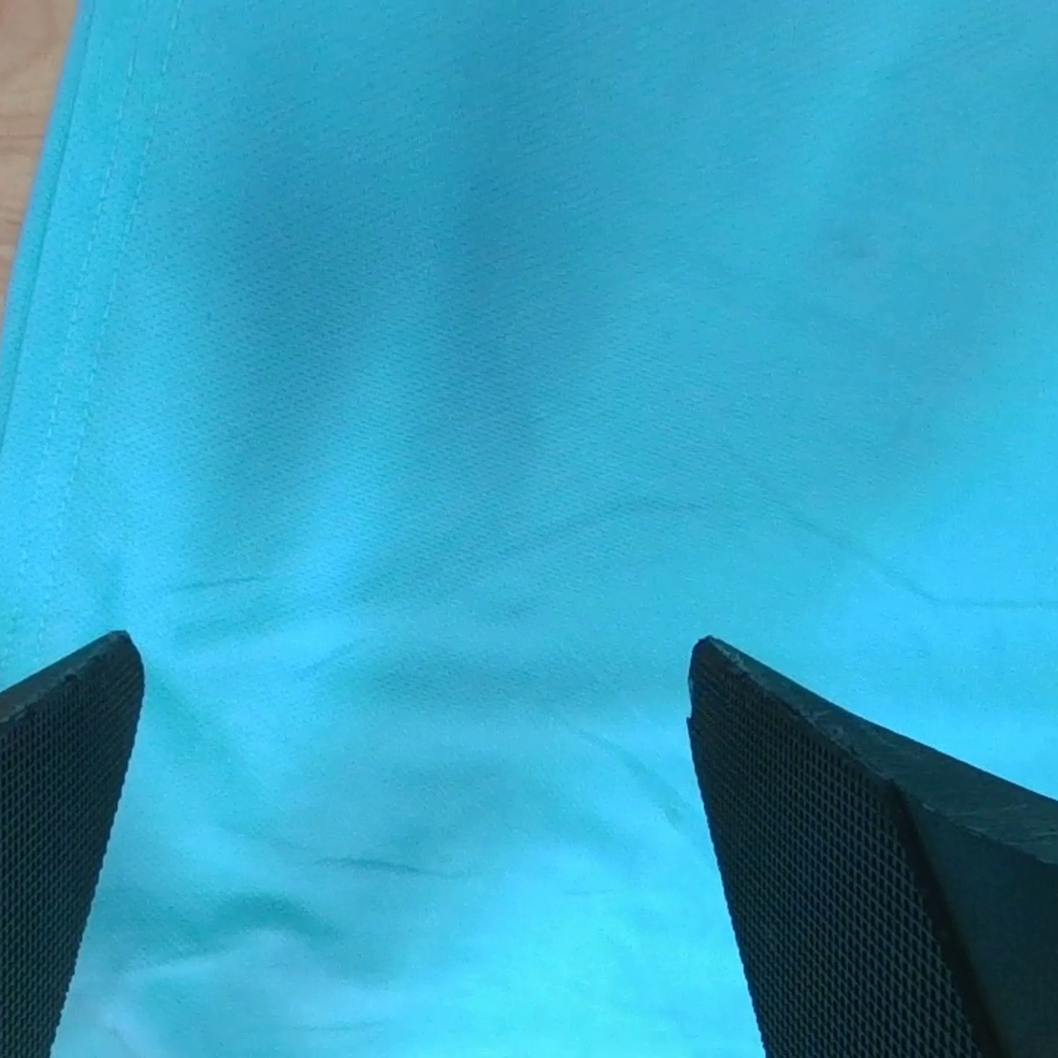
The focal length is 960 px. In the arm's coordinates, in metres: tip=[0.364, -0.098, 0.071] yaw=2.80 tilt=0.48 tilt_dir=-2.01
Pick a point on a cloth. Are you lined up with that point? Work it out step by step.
Cloth: at (612, 329)
Where the gripper would land: (401, 508)
Gap right in the image ≈ 0.044 m
Gap up in the image ≈ 0.039 m
Image right, in the arm's axes = (cos(yaw), sin(yaw)) = (cos(2.80), sin(2.80)) = (-0.942, 0.335)
Image up, in the arm's axes = (-sin(yaw), cos(yaw)) = (-0.335, -0.942)
Move = gap right × image right + gap up × image up = 0.044 × (-0.942, 0.335) + 0.039 × (-0.335, -0.942) = (-0.055, -0.022) m
Goal = tip + move = (0.364, -0.098) + (-0.055, -0.022) = (0.309, -0.120) m
Distance to move = √((-0.055)² + (-0.022)²) = 0.059 m
Lined up (within 0.02 m)? 0.059 ≥ 0.02, so no
